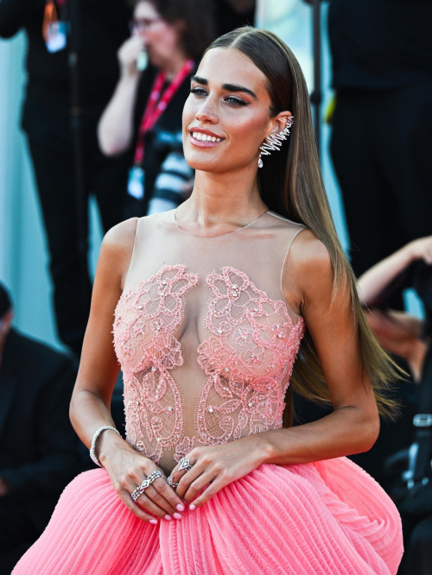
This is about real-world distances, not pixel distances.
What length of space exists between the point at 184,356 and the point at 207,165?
1.57 ft

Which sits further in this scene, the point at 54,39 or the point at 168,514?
the point at 54,39

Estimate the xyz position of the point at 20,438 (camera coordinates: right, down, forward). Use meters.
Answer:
(-0.90, 0.69, 8.04)

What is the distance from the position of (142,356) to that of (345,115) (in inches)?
164

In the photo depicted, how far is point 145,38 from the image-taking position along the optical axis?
8.89 metres

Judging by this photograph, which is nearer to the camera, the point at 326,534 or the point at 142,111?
the point at 326,534

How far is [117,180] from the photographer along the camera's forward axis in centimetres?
993

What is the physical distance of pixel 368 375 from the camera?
4.49m

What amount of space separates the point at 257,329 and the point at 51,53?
6.09 metres

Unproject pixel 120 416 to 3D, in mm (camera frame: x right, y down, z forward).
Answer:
(-386, 522, 7082)

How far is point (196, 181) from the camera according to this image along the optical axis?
15.0 ft

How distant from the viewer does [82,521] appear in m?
4.15

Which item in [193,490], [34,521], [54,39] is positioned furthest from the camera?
[54,39]

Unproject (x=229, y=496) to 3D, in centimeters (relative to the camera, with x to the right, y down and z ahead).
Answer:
(3, 49, 407)

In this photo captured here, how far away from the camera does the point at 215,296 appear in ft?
14.0

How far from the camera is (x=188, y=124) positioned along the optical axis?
435 cm

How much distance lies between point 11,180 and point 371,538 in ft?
24.4

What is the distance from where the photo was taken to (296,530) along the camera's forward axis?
3.99m

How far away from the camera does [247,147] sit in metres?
4.37

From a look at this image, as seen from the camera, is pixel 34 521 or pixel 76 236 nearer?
pixel 34 521

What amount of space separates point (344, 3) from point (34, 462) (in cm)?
259

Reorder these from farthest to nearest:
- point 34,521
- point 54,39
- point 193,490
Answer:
point 54,39 > point 34,521 > point 193,490

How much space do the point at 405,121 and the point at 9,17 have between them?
9.26 ft
